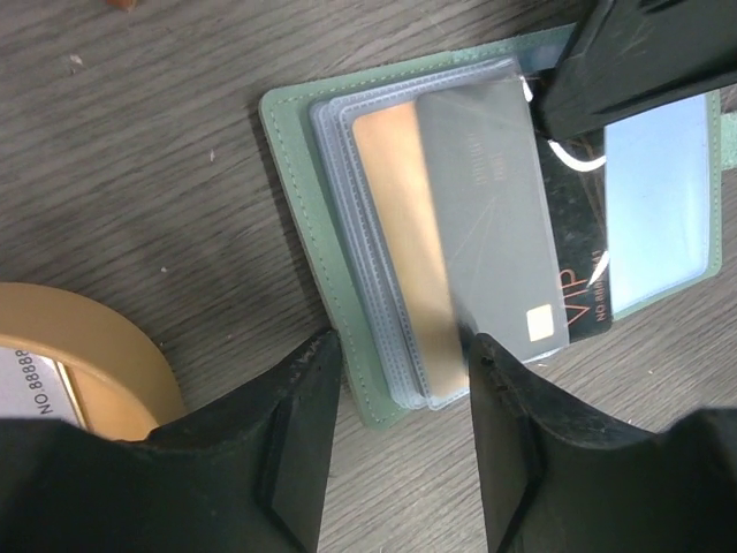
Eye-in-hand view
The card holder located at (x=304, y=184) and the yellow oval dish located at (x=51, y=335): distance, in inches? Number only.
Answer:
2.7
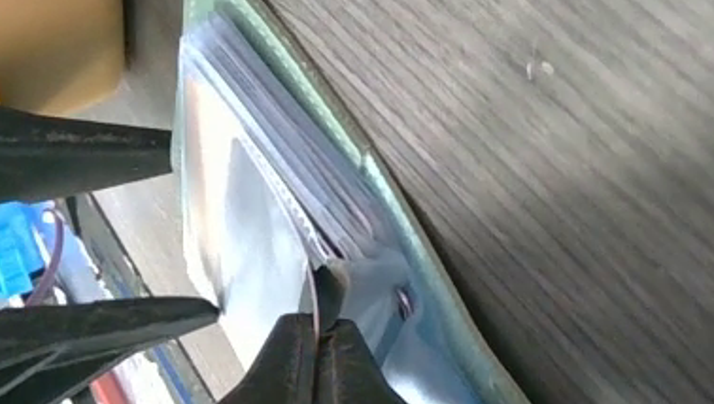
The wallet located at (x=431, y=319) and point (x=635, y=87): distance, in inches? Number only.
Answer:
2.4
